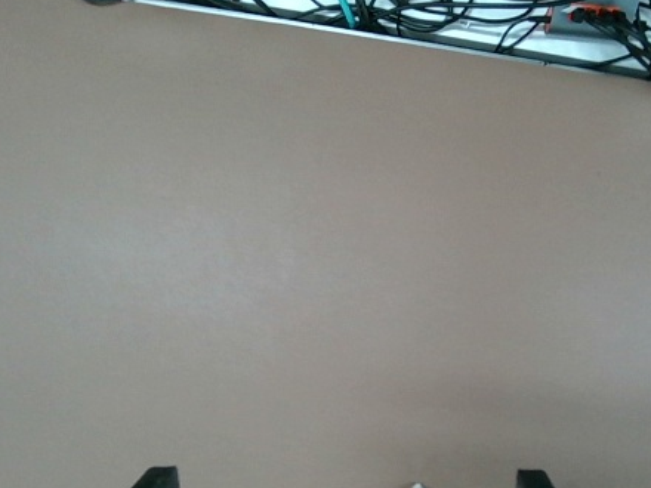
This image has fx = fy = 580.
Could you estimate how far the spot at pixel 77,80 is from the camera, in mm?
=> 683 millimetres
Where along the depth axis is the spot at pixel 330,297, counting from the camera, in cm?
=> 63.1 centimetres
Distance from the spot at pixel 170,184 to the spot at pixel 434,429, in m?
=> 0.396 metres
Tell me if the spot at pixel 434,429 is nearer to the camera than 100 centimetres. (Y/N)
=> Y
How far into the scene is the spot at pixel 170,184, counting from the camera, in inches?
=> 26.0 inches
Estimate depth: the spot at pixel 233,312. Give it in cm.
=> 63.6 centimetres
